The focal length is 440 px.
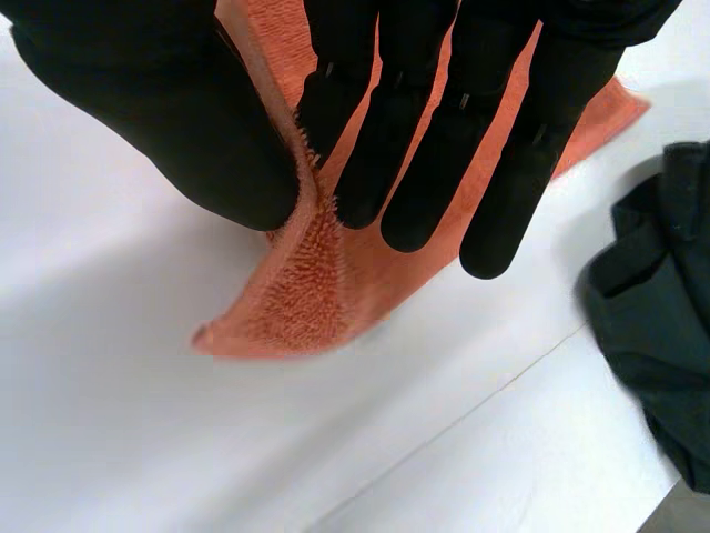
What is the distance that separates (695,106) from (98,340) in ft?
1.600

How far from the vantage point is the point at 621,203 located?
0.312 m

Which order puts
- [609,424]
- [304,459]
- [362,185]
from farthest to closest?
[609,424] → [304,459] → [362,185]

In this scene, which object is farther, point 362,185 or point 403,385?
point 403,385

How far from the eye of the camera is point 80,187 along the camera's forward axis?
18.7 centimetres

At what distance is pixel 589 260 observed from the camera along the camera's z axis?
29.2 cm

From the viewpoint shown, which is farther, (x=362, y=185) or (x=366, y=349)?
(x=366, y=349)

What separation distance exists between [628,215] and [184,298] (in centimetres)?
28.4

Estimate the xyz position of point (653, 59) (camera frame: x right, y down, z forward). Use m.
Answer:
(0.260, -0.174, 0.371)

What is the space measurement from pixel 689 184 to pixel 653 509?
0.207m

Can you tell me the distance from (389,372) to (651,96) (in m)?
0.330

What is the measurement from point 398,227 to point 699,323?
22.8 centimetres

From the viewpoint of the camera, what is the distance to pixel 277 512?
0.191 metres

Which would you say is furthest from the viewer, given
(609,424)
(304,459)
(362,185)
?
(609,424)

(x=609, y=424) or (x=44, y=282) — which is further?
(x=609, y=424)

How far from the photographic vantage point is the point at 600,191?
1.017 ft

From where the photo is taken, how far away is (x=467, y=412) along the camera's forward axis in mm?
236

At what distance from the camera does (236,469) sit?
0.189 m

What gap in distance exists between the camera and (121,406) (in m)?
0.179

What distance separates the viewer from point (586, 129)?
314 mm

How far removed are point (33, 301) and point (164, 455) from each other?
0.082 m

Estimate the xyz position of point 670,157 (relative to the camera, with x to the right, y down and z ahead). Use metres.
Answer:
(0.191, -0.063, 0.258)

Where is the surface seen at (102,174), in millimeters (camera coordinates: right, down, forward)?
(-109, -39, 191)
